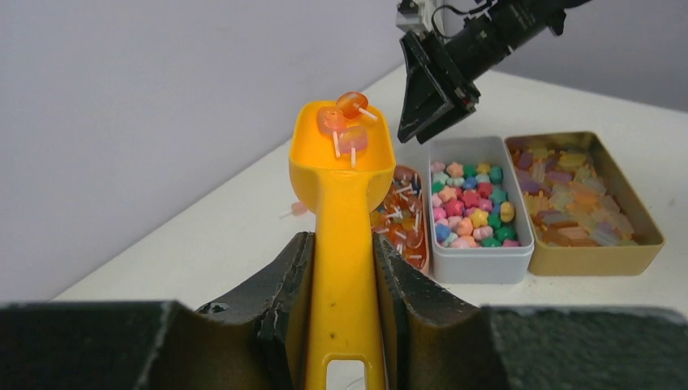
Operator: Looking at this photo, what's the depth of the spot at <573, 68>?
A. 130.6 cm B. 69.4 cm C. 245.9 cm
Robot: B
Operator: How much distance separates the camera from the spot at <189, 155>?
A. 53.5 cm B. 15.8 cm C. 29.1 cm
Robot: A
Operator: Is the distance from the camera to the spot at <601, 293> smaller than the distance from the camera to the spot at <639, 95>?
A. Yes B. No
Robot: A
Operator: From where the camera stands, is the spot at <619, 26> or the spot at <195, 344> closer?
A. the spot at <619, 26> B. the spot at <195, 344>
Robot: B
